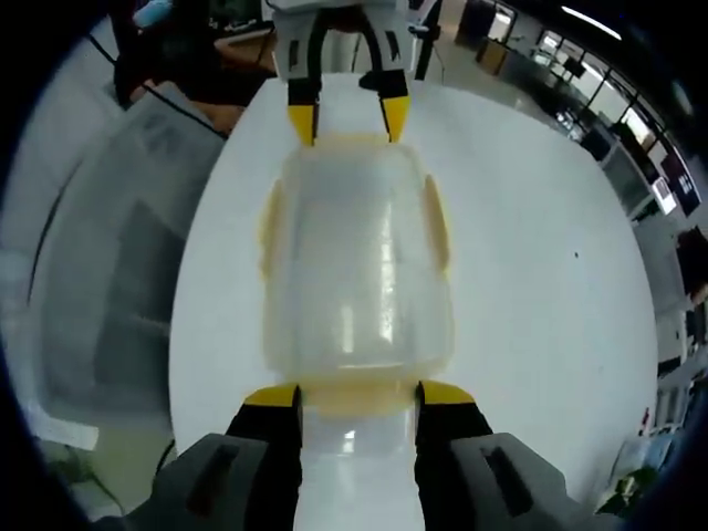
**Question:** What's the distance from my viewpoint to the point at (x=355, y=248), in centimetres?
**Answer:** 19.0 centimetres

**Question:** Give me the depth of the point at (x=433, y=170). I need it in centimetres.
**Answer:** 29.8 centimetres

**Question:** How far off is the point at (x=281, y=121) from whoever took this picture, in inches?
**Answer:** 12.8 inches

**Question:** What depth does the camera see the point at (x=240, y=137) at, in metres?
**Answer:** 0.306 metres

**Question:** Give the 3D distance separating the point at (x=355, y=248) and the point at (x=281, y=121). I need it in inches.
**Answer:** 11.9 inches

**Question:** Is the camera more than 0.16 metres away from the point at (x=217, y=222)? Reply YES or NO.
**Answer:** YES

